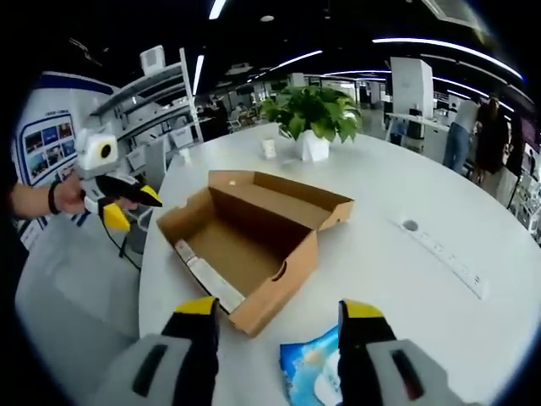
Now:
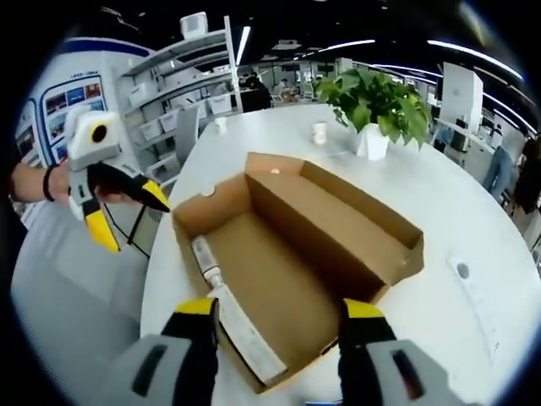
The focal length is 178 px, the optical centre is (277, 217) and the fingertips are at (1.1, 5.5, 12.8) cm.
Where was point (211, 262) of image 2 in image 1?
[191, 254]
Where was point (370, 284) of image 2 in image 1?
[304, 235]
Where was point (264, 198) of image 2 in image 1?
[226, 202]
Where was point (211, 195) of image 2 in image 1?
[185, 207]
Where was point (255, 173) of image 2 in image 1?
[217, 185]
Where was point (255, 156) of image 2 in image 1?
[215, 173]
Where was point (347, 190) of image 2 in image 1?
[291, 186]
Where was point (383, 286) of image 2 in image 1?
[310, 231]
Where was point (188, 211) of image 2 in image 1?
[168, 220]
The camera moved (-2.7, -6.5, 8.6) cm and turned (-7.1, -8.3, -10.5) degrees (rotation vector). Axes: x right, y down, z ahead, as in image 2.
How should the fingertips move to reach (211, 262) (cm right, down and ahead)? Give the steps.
In image 1: (191, 254)
Lens distortion: small
With the camera's turn undone = (191, 254) rotated by (7.1, 8.3, 10.5) degrees = (219, 217)
Disparity in y = 217 − 262 = -45 px
Pixels from centre = 217 − 217 = 0 px
Depth = (focal length × move down − pixels from centre × move ahead) ÷ disparity = (178 × (-6.5) − 0 × 8.6) ÷ (-45) = (-1157 − 0) ÷ (-45) = -1157 ÷ (-45) = 25.7 cm
Right of the camera ≈ -10.3 cm
Down from the camera ≈ 7.1 cm
Offset = (right, down, depth) − fingertips = (-10.3, 7.1, 25.7) − (1.1, 5.5, 12.8) = (-11.4, 1.6, 12.9) cm
Would the fingertips close on that exact spot? no
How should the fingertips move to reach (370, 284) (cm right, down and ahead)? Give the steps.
In image 1: (304, 235)
Lens distortion: too large to triangulate
Depth by eye ≈ 15.9 cm
Right of the camera ≈ 9.7 cm
Down from the camera ≈ 7.1 cm
Offset = (right, down, depth) − fingertips = (9.7, 7.1, 15.9) − (1.1, 5.5, 12.8) = (8.6, 1.6, 3.1) cm
Would the fingertips close on that exact spot? no
